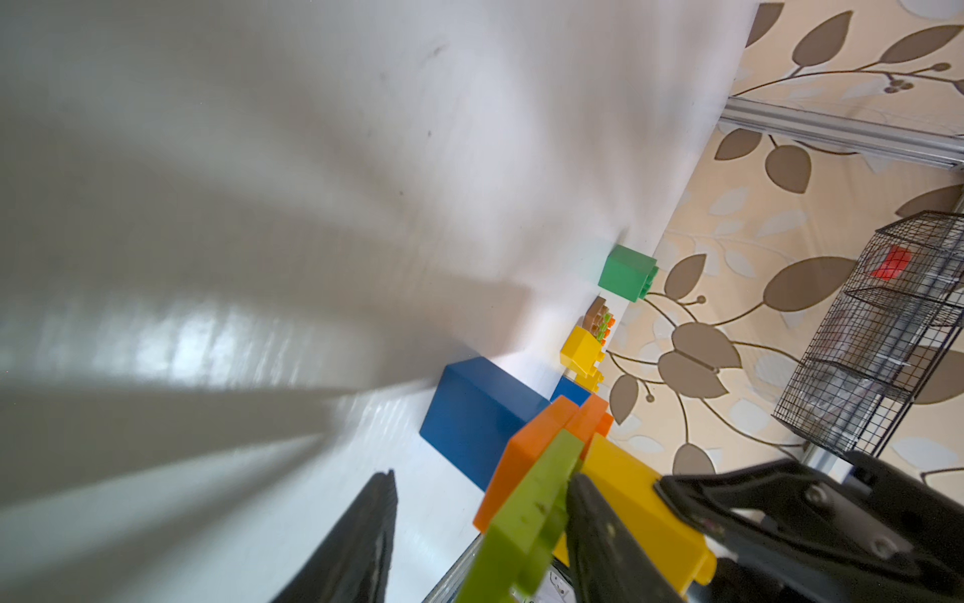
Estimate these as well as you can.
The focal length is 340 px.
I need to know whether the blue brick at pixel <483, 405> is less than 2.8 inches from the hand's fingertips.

yep

